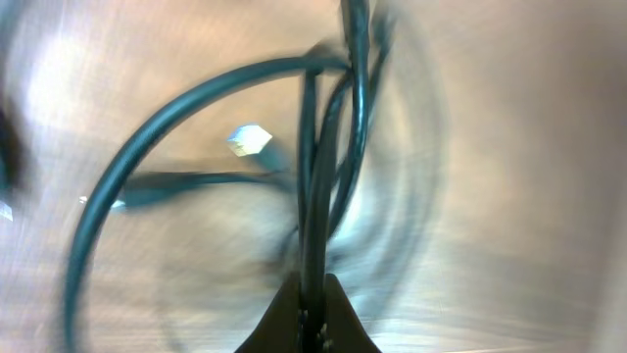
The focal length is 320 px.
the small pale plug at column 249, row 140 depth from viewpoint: 0.16 meters
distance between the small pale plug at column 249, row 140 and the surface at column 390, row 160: 0.10 meters
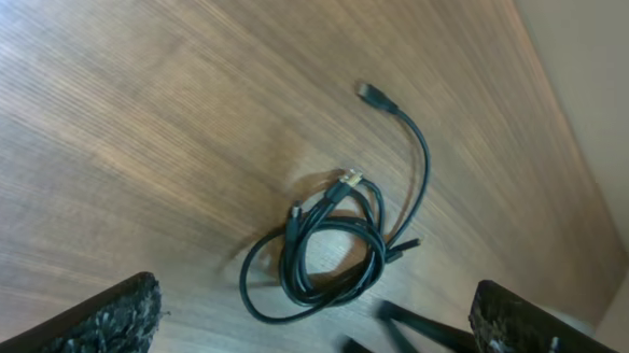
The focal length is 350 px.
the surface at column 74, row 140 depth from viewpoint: 0.22 meters
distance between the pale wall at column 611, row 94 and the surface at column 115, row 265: 0.58 meters
